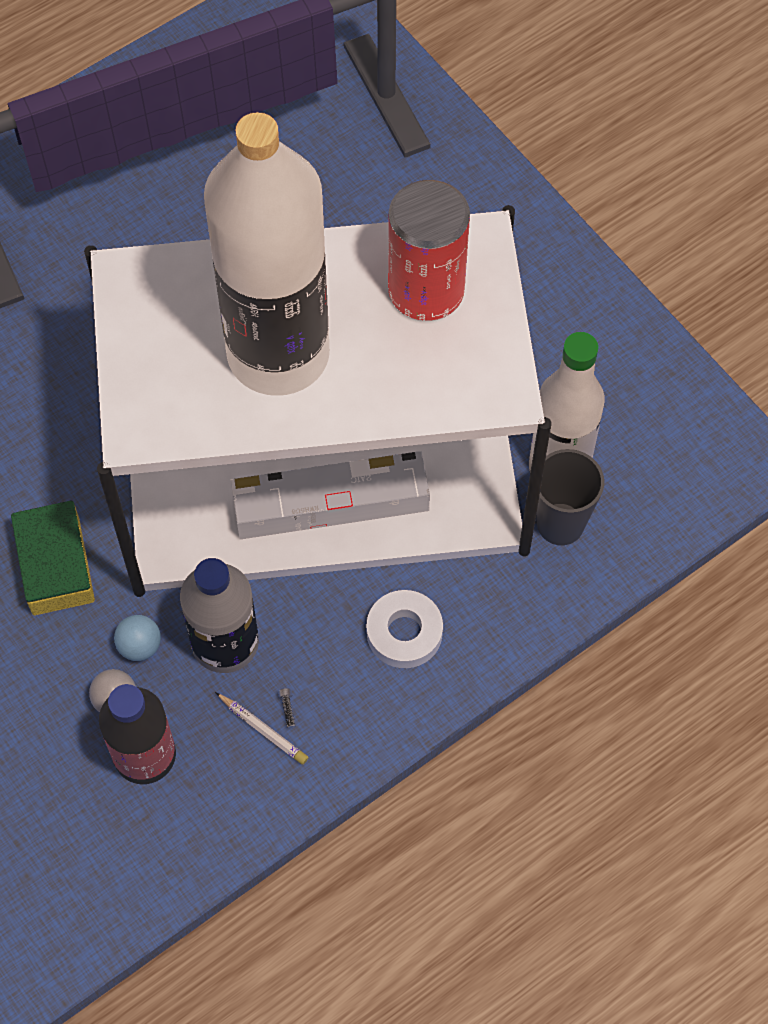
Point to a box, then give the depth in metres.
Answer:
(330, 495), 1.834 metres

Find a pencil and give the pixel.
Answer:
(264, 730)

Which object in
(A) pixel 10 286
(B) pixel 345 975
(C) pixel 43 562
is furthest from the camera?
(B) pixel 345 975

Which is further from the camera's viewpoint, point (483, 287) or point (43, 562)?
point (43, 562)

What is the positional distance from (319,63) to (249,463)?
1.373 ft

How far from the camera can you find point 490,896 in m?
2.55

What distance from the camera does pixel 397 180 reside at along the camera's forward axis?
2.05 m

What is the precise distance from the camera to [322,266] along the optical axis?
4.977 feet

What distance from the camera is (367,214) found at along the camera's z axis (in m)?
2.03

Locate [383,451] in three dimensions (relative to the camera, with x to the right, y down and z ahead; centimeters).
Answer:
(0.0, -5.9, 189.5)

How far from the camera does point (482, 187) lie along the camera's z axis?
6.712 feet

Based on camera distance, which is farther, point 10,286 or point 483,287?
point 10,286

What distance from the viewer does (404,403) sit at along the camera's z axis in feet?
5.37

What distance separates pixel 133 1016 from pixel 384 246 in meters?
1.21

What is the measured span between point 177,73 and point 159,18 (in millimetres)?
1336

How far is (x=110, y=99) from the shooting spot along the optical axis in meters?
1.88

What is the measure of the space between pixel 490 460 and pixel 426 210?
1.238 ft

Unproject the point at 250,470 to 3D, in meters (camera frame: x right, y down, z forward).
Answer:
(-0.129, -0.040, 1.886)

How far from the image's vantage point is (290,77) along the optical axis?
1965 millimetres
